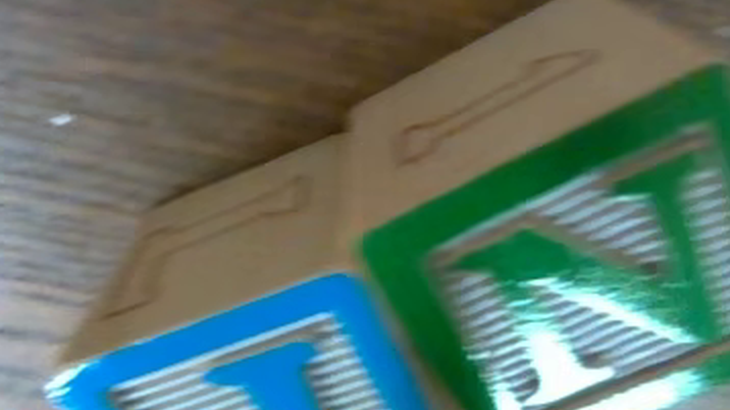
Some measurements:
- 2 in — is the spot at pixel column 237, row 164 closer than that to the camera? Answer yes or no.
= No.
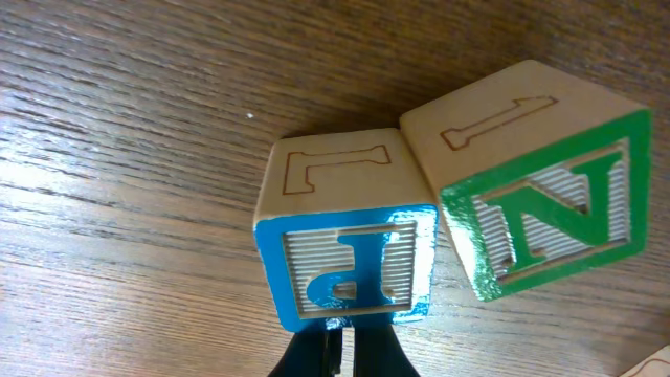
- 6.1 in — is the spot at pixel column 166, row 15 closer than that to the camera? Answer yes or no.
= Yes.
